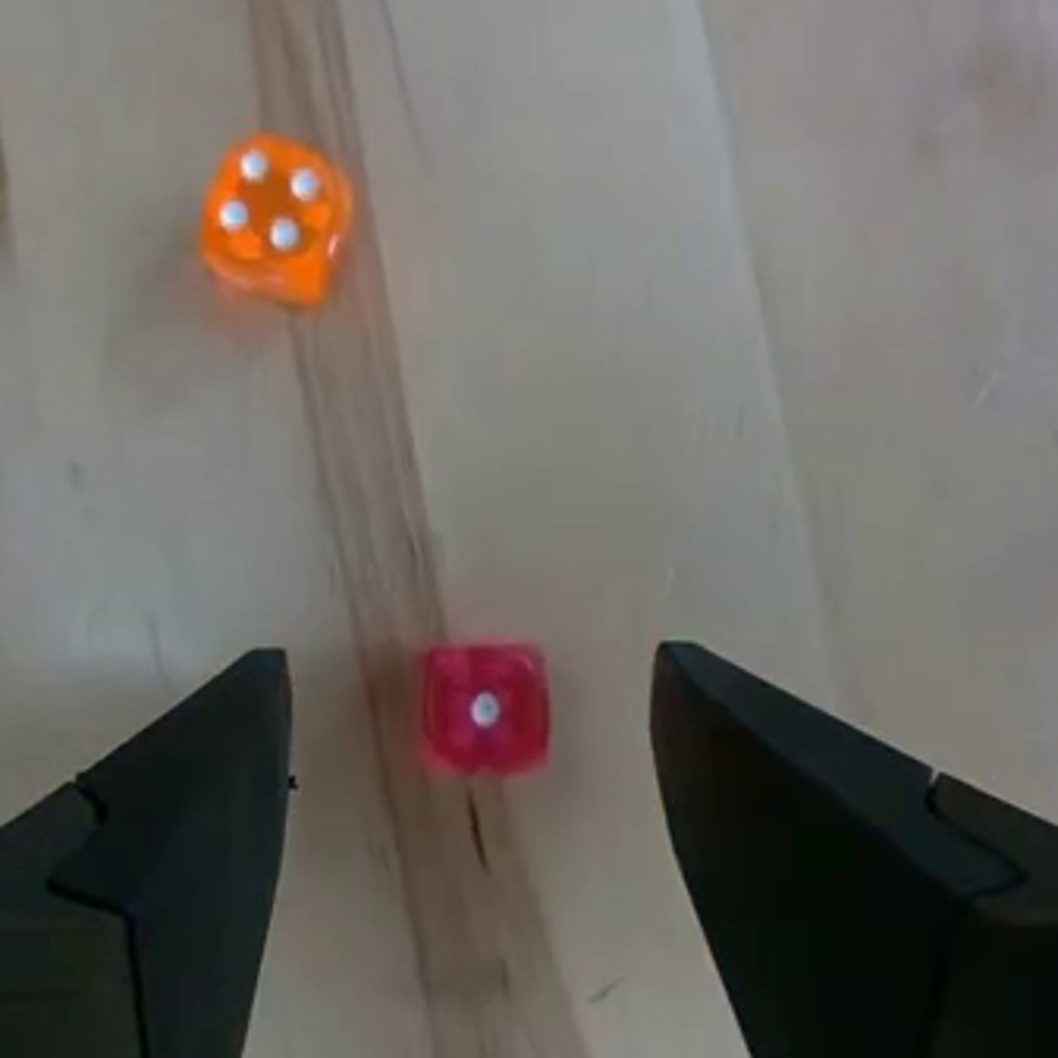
With the small red die seen at 481,676 as the reference, the orange die seen at 280,196 lies to the left in the picture.
Toward the orange die seen at 280,196, the small red die seen at 481,676 must move in the image in this vertical direction: up.
